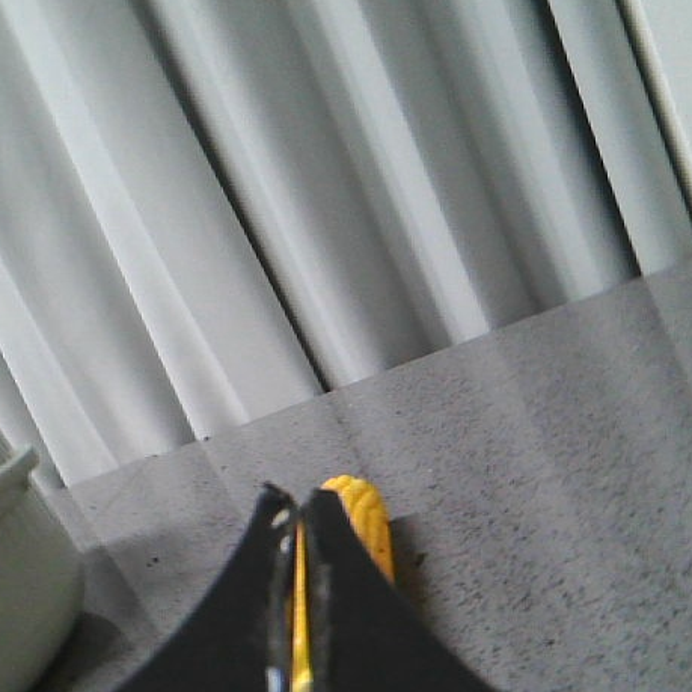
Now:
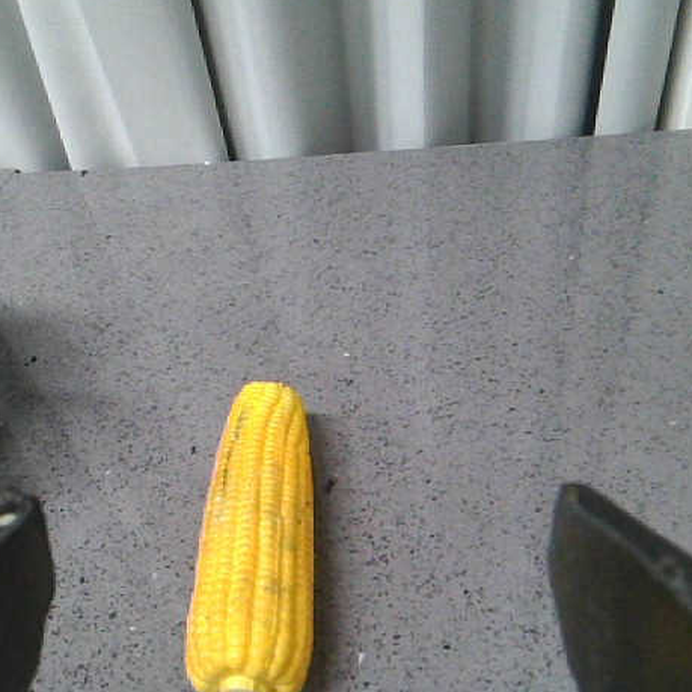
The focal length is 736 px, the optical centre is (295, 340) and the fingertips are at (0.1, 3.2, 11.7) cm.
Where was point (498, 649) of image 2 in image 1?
[607, 628]
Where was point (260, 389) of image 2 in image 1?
[332, 483]
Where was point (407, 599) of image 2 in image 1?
[504, 618]
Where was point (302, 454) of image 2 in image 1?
[374, 517]
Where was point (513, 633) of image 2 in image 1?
[621, 612]
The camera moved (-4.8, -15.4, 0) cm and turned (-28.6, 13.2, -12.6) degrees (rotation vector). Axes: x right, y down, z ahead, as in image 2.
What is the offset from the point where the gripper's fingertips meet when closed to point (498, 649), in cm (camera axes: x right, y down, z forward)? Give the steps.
Match in image 1: (607, 628)
Lens distortion: small
With the camera's turn undone = (607, 628) rotated by (28.6, -13.2, 12.6) degrees = (383, 278)
Parallax in y = 278 - 649 = -371 px
Pixels from centre = 278 - 340 = -62 px
Depth = (focal length * move down - pixels from centre * move ahead) / parallax = (736 * (-15.4) - (-62) * 0) / (-371) = (-11334.4 - 0) / (-371) = -11334.4 / (-371) = 30.6 cm
Right of the camera ~ 8.3 cm
Down from the camera ~ 12.7 cm
Offset = (right, down, depth) - fingertips = (8.3, 12.7, 30.6) - (0.1, 3.2, 11.7) = (8.2, 9.5, 18.9) cm
If I closed now, would that point be between the fingertips? no
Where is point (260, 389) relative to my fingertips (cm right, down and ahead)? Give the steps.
Match in image 1: (332, 483)
Lens distortion: small
With the camera's turn undone = (332, 483) rotated by (28.6, -13.2, 12.6) degrees = (166, 92)
Parallax in y = 92 - 389 = -297 px
Pixels from centre = 92 - 340 = -248 px
Depth = (focal length * move down - pixels from centre * move ahead) / parallax = (736 * (-15.4) - (-248) * 0) / (-297) = (-11334.4 - 0) / (-297) = -11334.4 / (-297) = 38.2 cm
Right of the camera = (x - centre x) * depth / focal length = (260 - 295) * 38.2 / 736 = -1.8 cm
Down from the camera = (y - centre y) * depth / focal length = (389 - 340) * 38.2 / 736 = 2.5 cm
Offset = (right, down, depth) - fingertips = (-1.8, 2.5, 38.2) - (0.1, 3.2, 11.7) = (-1.9, -0.7, 26.5) cm
If I closed now, would that point be between the fingertips? no
